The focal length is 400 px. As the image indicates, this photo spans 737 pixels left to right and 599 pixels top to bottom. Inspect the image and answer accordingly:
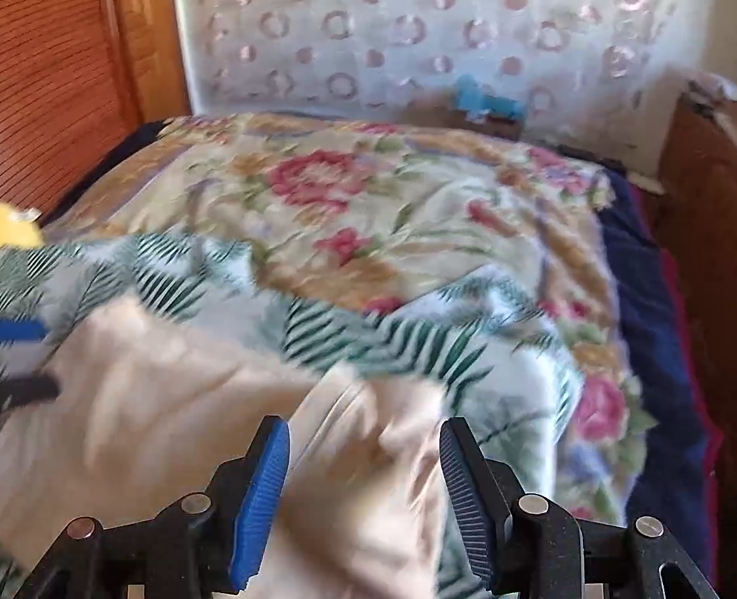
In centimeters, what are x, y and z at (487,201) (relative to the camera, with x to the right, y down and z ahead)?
(26.3, -21.8, 86.1)

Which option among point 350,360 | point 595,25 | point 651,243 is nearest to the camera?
point 350,360

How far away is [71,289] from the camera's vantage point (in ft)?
1.038

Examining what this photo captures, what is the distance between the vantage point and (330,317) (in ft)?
0.924

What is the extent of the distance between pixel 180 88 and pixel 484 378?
7.098ft

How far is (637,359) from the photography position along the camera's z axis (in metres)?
0.563

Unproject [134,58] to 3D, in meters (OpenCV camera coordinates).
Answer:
(-0.705, -0.745, 0.927)

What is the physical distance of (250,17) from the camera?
1515mm

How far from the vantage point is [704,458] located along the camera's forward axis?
1.401 ft

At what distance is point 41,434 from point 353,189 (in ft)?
2.632

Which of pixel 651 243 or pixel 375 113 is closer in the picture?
pixel 651 243

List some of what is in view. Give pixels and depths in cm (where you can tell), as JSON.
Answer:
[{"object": "leaf cloth", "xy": [368, 337], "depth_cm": 26.9}, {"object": "beige garment", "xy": [171, 403]}]

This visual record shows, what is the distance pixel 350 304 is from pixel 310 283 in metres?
0.082

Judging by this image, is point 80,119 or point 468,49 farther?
point 468,49

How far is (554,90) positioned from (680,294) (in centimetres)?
114.0

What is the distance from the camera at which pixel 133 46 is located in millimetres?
904

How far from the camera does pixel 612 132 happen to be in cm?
144.9

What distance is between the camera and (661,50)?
1.116 metres
